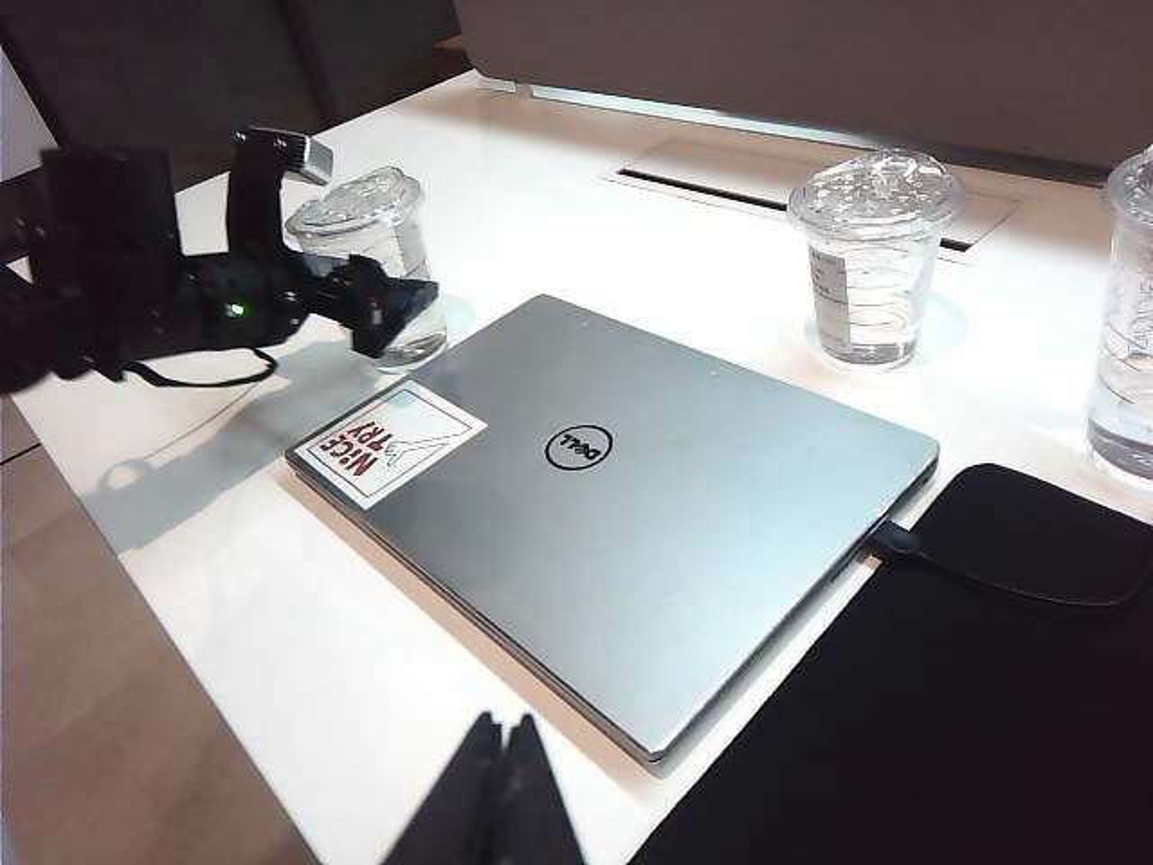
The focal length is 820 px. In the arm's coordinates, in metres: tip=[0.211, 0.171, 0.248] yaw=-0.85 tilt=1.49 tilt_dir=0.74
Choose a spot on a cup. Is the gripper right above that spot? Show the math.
Cup: pixel (874, 211)
Where the gripper would land: below the picture
Gap right in the picture: about 0.145 m
Gap up in the picture: about 0.388 m
Picture right, in the arm's axes = (cos(yaw), sin(yaw)) = (cos(-0.85), sin(-0.85)) = (0.660, -0.751)
Picture up, in the arm's axes = (-sin(yaw), cos(yaw)) = (0.751, 0.660)
Move = gap right * picture right + gap up * picture up = 0.145 * (0.660, -0.751) + 0.388 * (0.751, 0.660) = (0.387, 0.147) m
New position = tip + move = (0.211, 0.171) + (0.387, 0.147) = (0.598, 0.318) m
Length of the move = sqrt(0.387^2 + 0.147^2) = 0.414 m
Lined up (within 0.02 m)? 0.414 >= 0.02, so no
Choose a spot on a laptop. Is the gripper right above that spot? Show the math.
Laptop: pixel (626, 500)
Where the gripper would land: below the picture
Gap right in the picture: about -0.006 m
Gap up in the picture: about 0.275 m
Picture right, in the arm's axes = (cos(yaw), sin(yaw)) = (cos(-0.85), sin(-0.85)) = (0.660, -0.751)
Picture up, in the arm's axes = (-sin(yaw), cos(yaw)) = (0.751, 0.660)
Move = gap right * picture right + gap up * picture up = -0.006 * (0.660, -0.751) + 0.275 * (0.751, 0.660) = (0.203, 0.186) m
New position = tip + move = (0.211, 0.171) + (0.203, 0.186) = (0.414, 0.357) m
Length of the move = sqrt(0.203^2 + 0.186^2) = 0.275 m
Lined up (within 0.02 m)? 0.275 >= 0.02, so no
